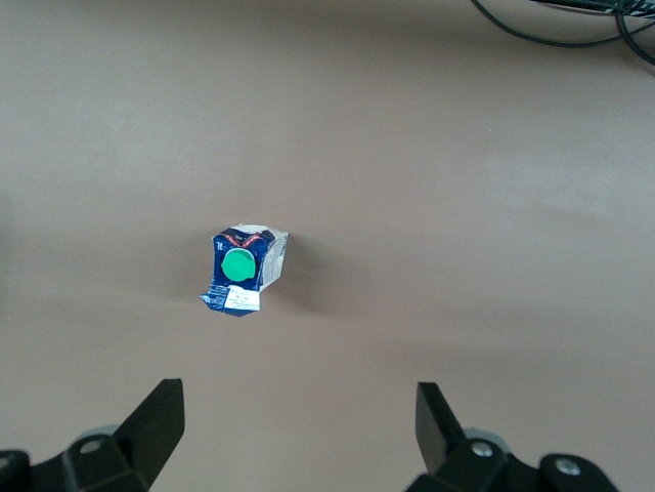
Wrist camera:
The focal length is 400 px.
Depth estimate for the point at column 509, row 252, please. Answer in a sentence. The depth is 0.597 m.
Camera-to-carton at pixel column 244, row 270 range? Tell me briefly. Approximately 0.401 m.
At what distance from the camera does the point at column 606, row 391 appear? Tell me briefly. Roughly 0.620 m.
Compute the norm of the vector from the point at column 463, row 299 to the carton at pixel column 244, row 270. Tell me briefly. roughly 0.359 m
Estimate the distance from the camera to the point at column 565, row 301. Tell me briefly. About 0.605 m.
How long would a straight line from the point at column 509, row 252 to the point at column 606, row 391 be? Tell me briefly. Around 0.276 m, point to point.
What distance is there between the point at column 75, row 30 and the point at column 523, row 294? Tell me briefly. 0.765 m
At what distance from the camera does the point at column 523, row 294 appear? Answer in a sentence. I'd say 0.604 m.
